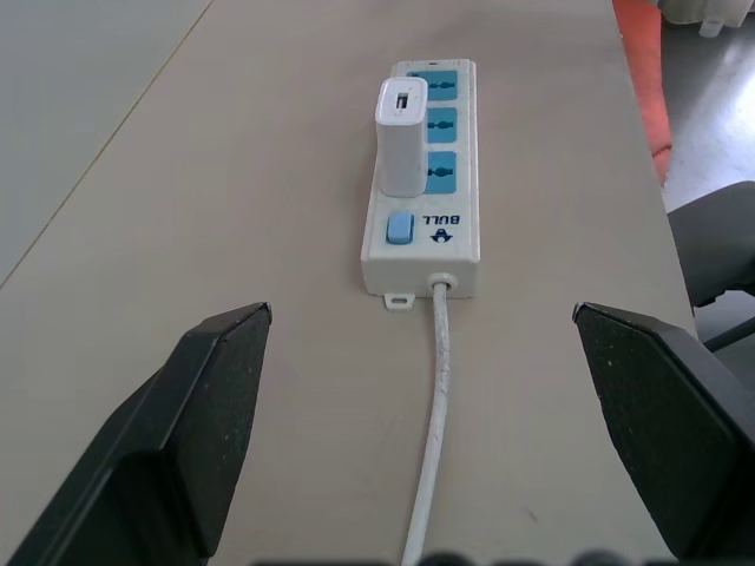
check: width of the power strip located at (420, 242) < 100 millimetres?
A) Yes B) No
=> A) Yes
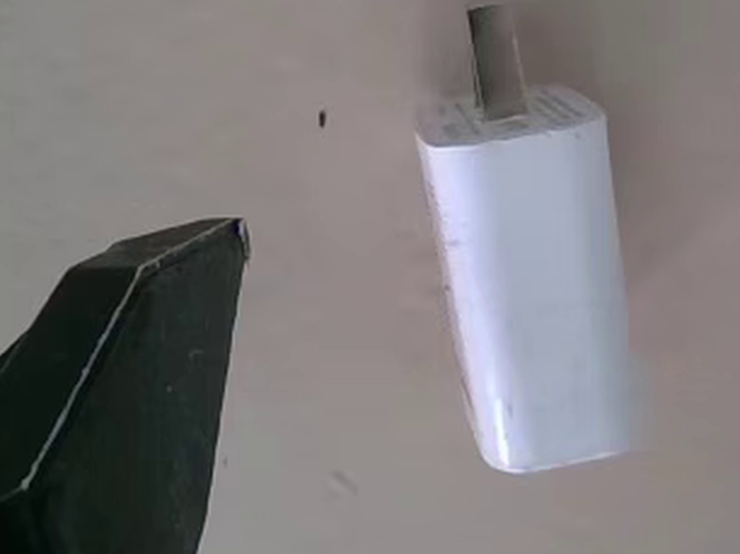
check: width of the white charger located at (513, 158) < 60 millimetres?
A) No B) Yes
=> B) Yes
